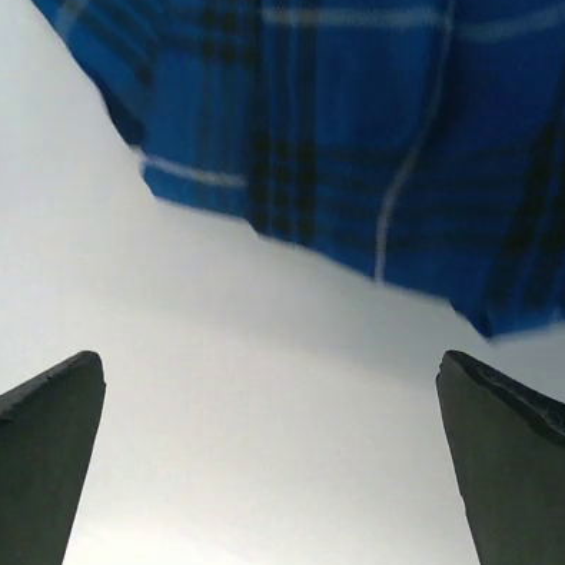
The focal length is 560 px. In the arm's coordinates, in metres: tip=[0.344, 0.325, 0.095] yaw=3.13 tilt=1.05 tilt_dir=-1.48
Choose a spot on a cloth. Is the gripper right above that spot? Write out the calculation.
Cloth: pixel (326, 97)
Where the gripper would land: (307, 367)
Error right in the picture: about 0.014 m
Error up in the picture: about 0.094 m
Picture right, in the arm's axes = (cos(yaw), sin(yaw)) = (cos(3.13), sin(3.13)) = (-1.000, 0.012)
Picture up, in the arm's axes = (-sin(yaw), cos(yaw)) = (-0.012, -1.000)
Move = error right * picture right + error up * picture up = 0.014 * (-1.000, 0.012) + 0.094 * (-0.012, -1.000) = (-0.015, -0.094) m
New position = tip + move = (0.344, 0.325) + (-0.015, -0.094) = (0.329, 0.231) m
Distance to move = sqrt((-0.015)^2 + (-0.094)^2) = 0.095 m
Lined up (within 0.02 m)? 0.095 >= 0.02, so no
